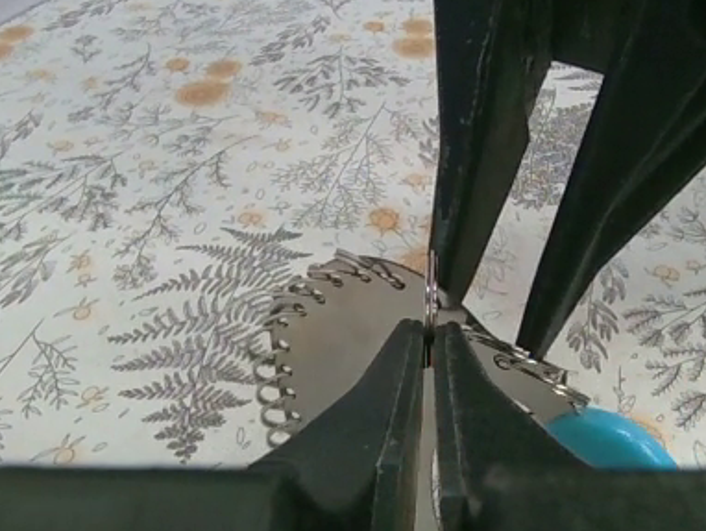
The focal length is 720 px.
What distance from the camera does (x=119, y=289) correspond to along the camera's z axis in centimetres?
40.5

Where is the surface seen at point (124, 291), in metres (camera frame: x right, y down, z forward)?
(-0.121, 0.014, 0.404)

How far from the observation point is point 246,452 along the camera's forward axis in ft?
1.059

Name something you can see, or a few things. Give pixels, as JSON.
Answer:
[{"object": "blue tag", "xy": [597, 439]}, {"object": "keyring", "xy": [433, 315]}]

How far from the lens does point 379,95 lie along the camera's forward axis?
548 millimetres

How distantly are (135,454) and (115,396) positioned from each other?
0.118 feet

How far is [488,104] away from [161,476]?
114 mm

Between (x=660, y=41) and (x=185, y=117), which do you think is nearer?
(x=660, y=41)

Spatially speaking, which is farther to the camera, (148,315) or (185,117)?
(185,117)

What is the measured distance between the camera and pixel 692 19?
11.2 centimetres

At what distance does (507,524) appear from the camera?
0.112 feet

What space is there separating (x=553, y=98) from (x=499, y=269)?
202 millimetres

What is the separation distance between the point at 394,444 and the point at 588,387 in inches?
10.75

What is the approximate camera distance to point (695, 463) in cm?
30.0

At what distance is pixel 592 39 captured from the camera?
0.165m

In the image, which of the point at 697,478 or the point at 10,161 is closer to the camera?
the point at 697,478

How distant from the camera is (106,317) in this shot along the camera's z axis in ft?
1.280

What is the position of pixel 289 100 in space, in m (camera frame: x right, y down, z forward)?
(-0.047, -0.124, 0.549)
